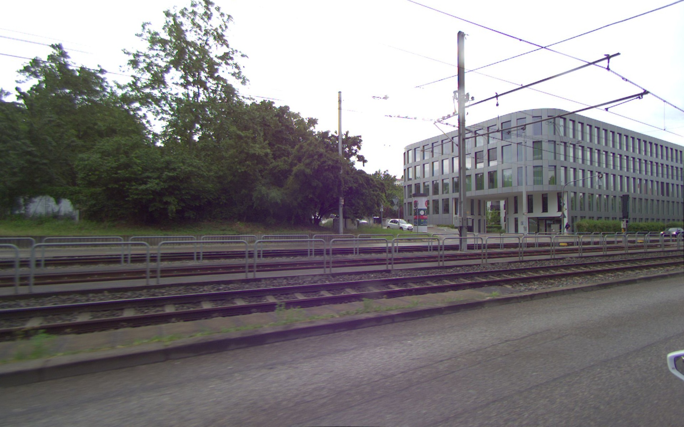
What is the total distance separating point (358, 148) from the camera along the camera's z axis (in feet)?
98.2

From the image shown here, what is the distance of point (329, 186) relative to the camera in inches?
1233

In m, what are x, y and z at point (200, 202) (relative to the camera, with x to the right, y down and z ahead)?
(-10.57, -0.95, 25.71)

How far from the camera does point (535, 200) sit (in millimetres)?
56035

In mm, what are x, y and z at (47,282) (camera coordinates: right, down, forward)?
(-6294, 1359, 7422)

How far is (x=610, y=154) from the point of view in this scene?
60.0m

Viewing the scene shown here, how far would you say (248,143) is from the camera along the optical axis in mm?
25771

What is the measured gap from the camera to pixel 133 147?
23154 mm

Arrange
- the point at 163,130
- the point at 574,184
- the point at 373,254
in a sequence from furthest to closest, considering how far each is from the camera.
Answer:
the point at 574,184 → the point at 163,130 → the point at 373,254

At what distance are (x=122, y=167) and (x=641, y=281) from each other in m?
25.4

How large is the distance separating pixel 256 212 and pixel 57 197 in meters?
12.9

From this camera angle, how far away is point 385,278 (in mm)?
9473

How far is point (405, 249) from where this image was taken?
1749 cm

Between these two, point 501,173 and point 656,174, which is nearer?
point 501,173

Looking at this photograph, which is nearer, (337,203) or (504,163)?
(337,203)

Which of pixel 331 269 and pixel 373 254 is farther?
pixel 373 254

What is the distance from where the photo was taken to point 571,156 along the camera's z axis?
53792mm

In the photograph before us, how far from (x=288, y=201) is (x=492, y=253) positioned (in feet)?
54.4

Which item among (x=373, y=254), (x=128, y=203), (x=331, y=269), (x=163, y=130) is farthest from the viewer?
(x=163, y=130)

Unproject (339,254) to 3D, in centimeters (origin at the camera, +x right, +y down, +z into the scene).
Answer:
(-21, 152, 1459)

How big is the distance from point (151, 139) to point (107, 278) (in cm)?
2289

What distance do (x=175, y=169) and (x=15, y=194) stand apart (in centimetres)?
1051

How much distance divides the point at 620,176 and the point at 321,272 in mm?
71723
